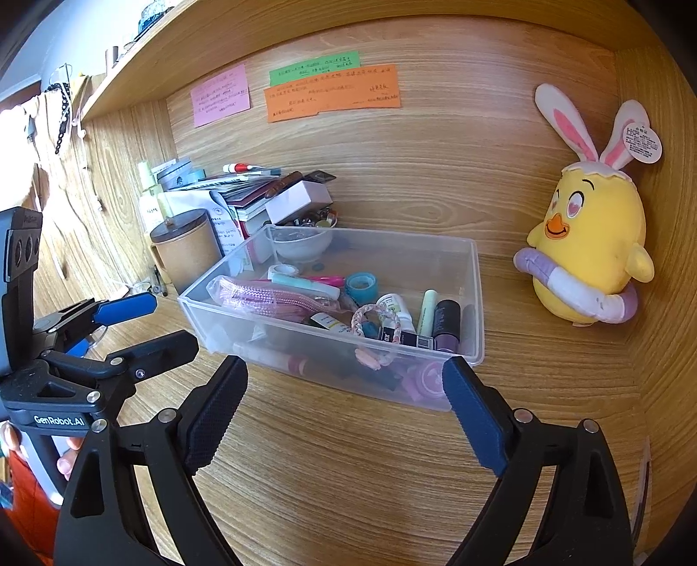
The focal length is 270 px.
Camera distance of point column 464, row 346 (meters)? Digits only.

0.20

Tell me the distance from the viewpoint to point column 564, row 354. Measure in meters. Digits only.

0.20

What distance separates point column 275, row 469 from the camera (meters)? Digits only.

0.16

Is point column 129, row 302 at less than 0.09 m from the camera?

No

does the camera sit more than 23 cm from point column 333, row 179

Yes

